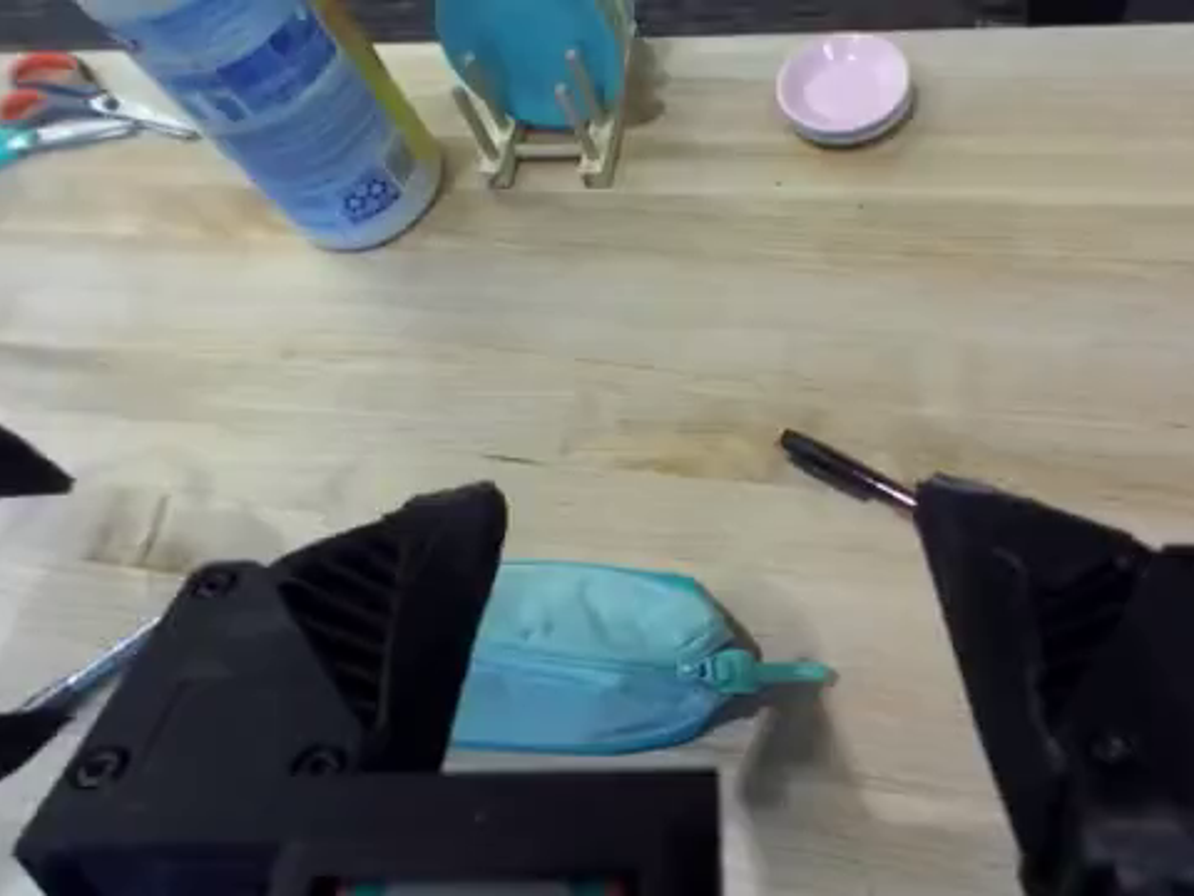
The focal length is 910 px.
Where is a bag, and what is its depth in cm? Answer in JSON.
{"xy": [608, 670], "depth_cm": 35.9}
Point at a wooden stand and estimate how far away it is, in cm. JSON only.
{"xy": [508, 140], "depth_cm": 58.4}
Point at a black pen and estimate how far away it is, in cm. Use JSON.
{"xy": [819, 459], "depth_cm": 45.9}
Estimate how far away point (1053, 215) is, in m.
0.50
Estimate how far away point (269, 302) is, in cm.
59.4
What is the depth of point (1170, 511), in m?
0.42
